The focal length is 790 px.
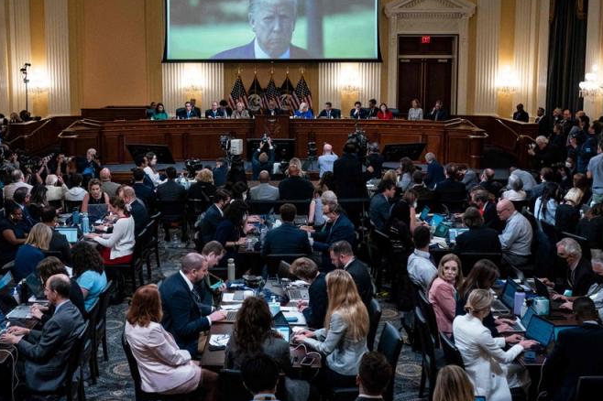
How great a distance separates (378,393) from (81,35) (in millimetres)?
18721

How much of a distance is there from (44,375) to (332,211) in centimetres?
391

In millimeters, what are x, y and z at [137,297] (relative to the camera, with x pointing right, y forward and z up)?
(-1144, 5470, -672)

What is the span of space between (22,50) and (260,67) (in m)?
6.38

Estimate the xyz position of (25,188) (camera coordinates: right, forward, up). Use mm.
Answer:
(-3300, 9302, 147)

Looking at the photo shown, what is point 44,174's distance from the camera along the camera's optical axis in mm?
12803

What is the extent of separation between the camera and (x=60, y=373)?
5705 mm

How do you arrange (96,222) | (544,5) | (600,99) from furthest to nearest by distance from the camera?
(544,5) → (600,99) → (96,222)

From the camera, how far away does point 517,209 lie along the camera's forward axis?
34.9ft

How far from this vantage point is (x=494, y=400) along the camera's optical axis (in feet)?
17.3

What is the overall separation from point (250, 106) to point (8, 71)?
6354mm

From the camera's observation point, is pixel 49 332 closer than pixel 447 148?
Yes

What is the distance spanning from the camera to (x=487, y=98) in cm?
2144

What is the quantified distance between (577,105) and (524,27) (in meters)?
3.91

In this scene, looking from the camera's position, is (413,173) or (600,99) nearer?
(413,173)

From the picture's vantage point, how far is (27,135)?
17998 millimetres

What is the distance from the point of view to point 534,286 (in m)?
7.06

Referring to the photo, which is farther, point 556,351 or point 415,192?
point 415,192

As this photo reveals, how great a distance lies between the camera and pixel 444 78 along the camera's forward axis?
21.6 meters

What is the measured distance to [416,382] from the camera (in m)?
7.11

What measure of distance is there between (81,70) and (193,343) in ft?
54.8

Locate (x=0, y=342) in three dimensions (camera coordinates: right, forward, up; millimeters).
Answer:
(-2203, 5739, -1043)

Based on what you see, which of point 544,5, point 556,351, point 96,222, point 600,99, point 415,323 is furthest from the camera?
point 544,5
